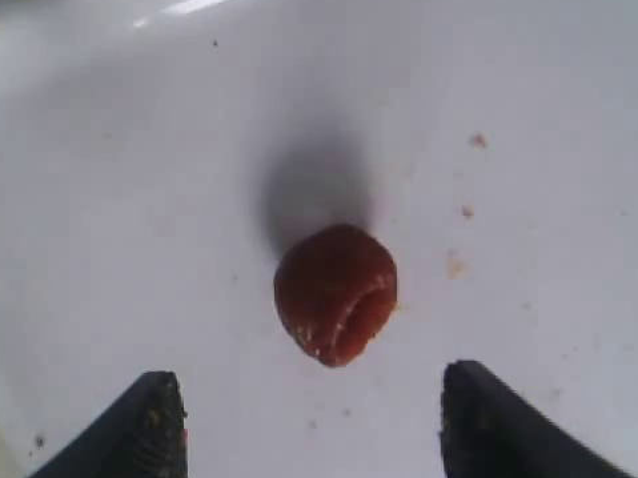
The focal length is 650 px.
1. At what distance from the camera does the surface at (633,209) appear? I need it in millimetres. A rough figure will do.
Looks like 154 millimetres.
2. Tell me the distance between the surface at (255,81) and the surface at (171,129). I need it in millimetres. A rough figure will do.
It's about 22 millimetres.
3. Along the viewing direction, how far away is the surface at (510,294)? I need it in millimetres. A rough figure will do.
The camera is 159 millimetres from the surface at (510,294).
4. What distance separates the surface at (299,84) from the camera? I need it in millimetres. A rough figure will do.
Close to 148 millimetres.
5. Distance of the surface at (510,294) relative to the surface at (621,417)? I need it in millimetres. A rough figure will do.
Somewhere around 43 millimetres.
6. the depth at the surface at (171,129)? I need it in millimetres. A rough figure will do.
Roughly 150 millimetres from the viewpoint.
